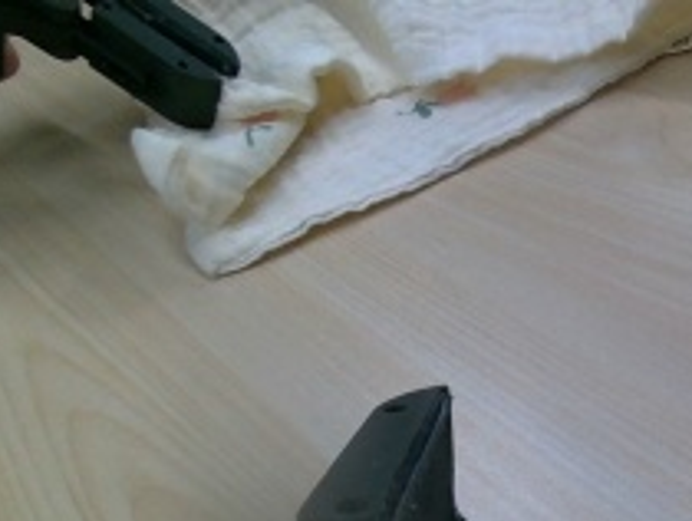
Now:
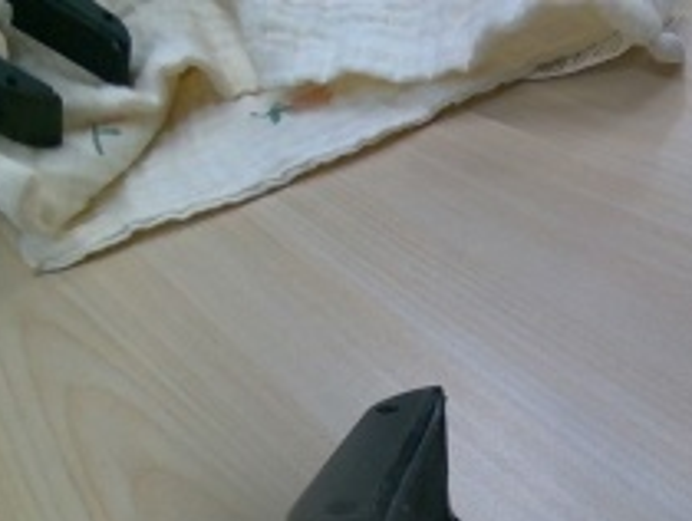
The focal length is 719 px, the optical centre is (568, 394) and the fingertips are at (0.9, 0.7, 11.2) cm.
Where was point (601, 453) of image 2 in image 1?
[576, 466]
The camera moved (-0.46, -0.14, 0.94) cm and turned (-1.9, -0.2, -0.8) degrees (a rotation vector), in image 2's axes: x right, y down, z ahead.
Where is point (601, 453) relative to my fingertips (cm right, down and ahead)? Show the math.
In image 1: (576, 466)
Lens distortion: small
Corrected for the turn = (576, 466) rotated by (1.9, 0.2, 0.8) degrees = (578, 442)
Shift in x = 578 - 601 = -23 px
Pixels from centre = 578 - 568 = 10 px
Depth = (focal length * move right - pixels from centre * move ahead) / shift = (719 * (-0.46) - 10 * 0.94) / (-23) = (-330.74 - 9.4) / (-23) = -340.14 / (-23) = 14.8 cm
Right of the camera = (x - centre x) * depth / focal length = (601 - 568) * 14.8 / 719 = 0.7 cm
Down from the camera = (y - centre y) * depth / focal length = (453 - 394) * 14.8 / 719 = 1.2 cm
From the fingertips = (right, down, depth) - fingertips = (0.7, 1.2, 14.8) - (0.9, 0.7, 11.2) = (-0.2, 0.5, 3.6) cm
If I closed now, would that point be between the fingertips? no
